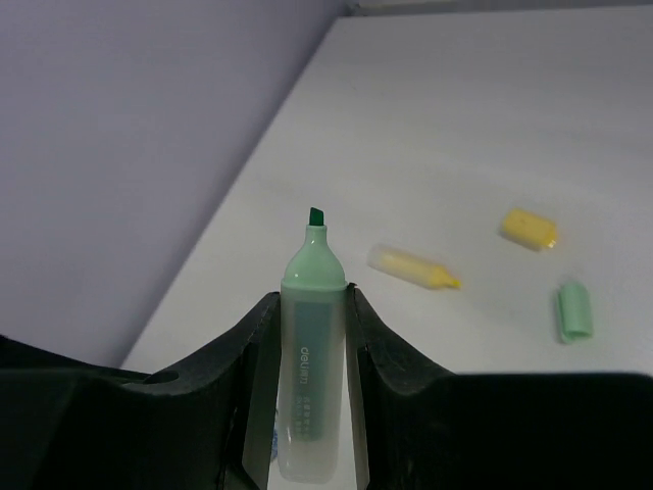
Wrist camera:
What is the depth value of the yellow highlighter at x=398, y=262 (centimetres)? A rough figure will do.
~41 cm.
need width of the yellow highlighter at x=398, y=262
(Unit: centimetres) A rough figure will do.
~3 cm.
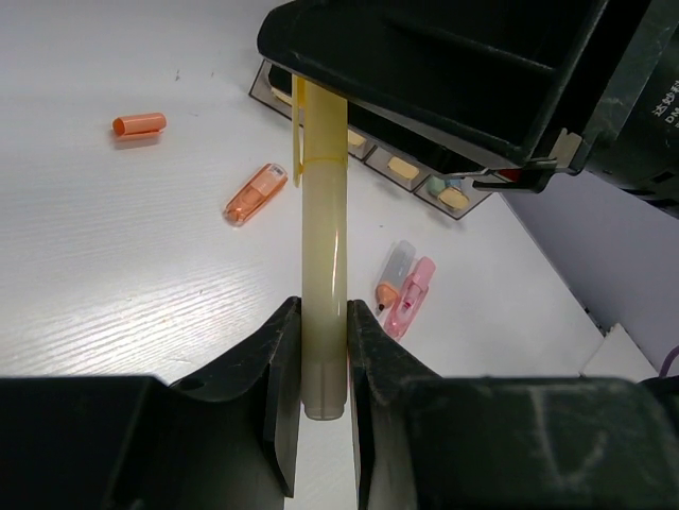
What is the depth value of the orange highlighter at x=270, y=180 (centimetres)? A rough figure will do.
~40 cm.
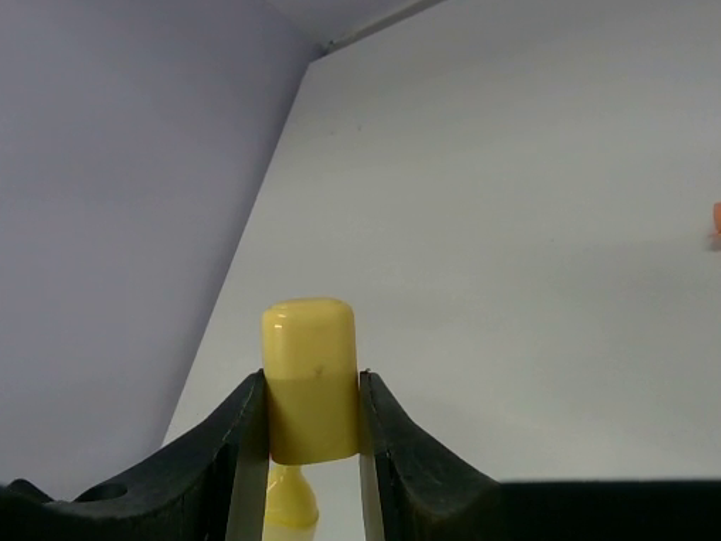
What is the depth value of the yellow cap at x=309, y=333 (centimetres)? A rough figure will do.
~14 cm.
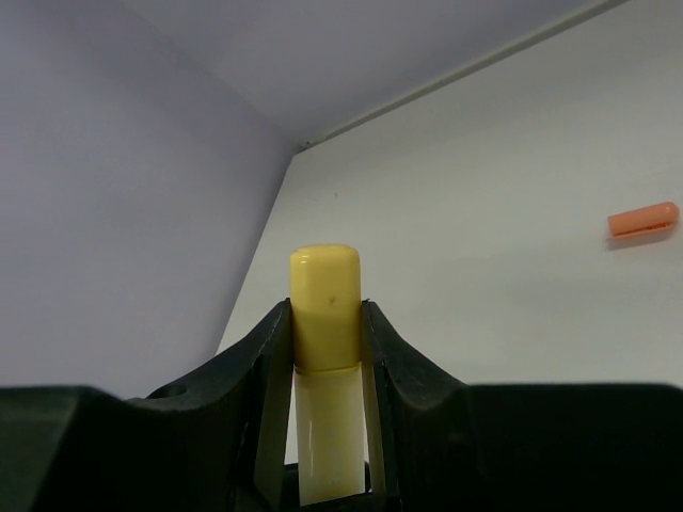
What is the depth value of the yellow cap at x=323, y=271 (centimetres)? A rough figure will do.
~14 cm.
